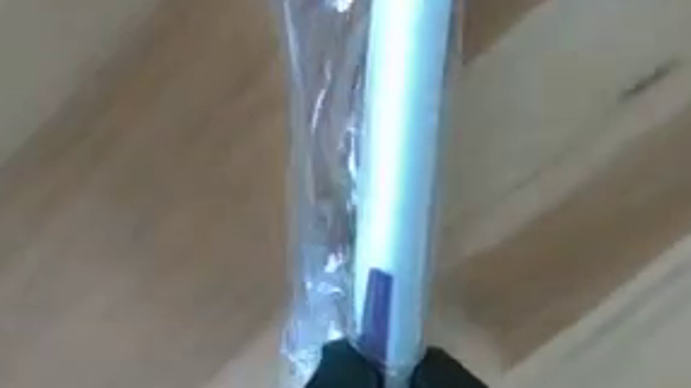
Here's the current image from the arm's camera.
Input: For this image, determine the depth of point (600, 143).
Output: about 11.3 cm
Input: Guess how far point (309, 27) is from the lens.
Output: about 10.1 cm
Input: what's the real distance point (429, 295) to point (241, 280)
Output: about 2.8 cm
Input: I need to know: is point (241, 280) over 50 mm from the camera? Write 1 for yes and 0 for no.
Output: 1
